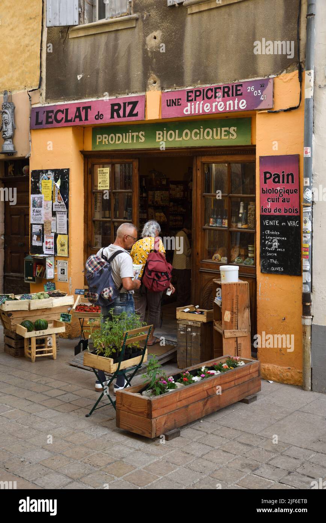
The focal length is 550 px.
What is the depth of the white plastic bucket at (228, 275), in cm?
683.6
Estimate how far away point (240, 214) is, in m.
7.574
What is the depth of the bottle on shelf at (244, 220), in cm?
753.1
